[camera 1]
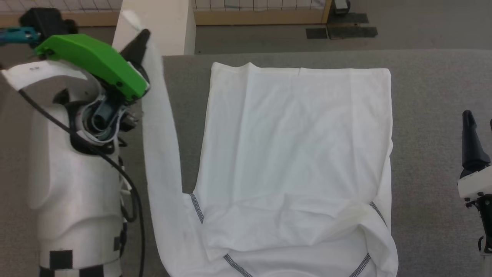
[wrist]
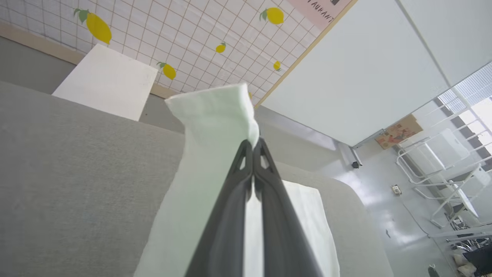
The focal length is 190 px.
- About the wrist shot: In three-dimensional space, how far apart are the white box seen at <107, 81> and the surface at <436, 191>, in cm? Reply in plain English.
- That's roughly 364.3 centimetres.
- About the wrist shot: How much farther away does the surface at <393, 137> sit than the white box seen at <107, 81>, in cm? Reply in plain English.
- About 173.7 centimetres.
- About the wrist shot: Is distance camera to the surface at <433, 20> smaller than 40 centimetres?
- no
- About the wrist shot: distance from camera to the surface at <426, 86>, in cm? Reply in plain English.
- Close to 112.4 centimetres.
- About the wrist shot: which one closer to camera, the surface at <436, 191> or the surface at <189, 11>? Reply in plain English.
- The surface at <189, 11> sits closer.
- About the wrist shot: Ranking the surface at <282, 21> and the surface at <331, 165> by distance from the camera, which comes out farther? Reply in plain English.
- The surface at <331, 165>.
